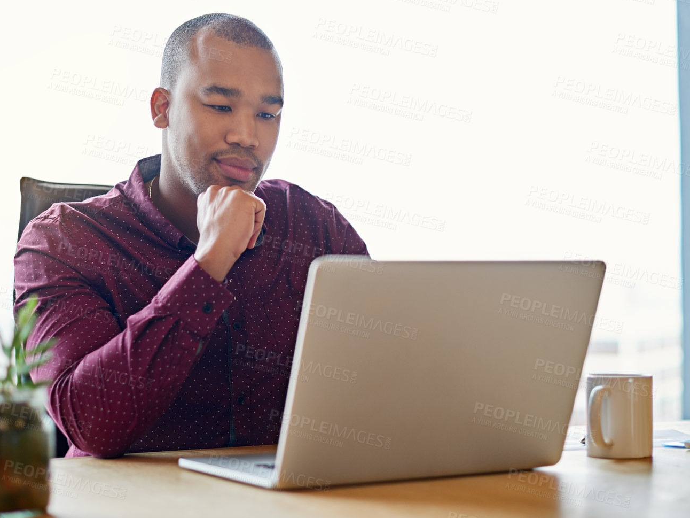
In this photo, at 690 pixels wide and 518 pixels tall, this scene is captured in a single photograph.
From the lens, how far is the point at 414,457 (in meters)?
0.84

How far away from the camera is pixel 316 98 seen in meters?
2.48

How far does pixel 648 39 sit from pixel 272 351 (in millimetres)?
2032

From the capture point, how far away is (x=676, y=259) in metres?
2.75

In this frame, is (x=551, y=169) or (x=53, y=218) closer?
(x=53, y=218)

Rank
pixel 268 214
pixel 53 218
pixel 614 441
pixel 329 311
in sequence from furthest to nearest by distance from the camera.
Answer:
1. pixel 268 214
2. pixel 53 218
3. pixel 614 441
4. pixel 329 311

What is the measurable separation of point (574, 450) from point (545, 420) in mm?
216

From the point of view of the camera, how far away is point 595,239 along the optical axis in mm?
2773

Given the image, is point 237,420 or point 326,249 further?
point 326,249

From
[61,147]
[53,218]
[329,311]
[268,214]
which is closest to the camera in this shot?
[329,311]

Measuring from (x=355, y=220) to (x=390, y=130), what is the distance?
345 millimetres

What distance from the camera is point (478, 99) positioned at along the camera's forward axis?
2.66 meters

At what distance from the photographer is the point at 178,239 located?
4.57 feet

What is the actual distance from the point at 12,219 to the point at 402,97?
125cm

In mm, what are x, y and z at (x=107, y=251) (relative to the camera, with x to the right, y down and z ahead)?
(-404, -13, 1326)

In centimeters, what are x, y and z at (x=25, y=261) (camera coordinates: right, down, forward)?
(-51, 0, 125)

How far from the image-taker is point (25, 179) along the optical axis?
4.54ft

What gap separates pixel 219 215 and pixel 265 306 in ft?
1.07

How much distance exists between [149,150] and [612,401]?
1617 millimetres

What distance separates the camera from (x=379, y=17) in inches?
99.4

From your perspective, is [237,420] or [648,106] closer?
[237,420]

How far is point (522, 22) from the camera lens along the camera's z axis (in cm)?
271

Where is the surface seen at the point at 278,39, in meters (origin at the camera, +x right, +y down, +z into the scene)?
(-0.21, -0.68, 2.42)
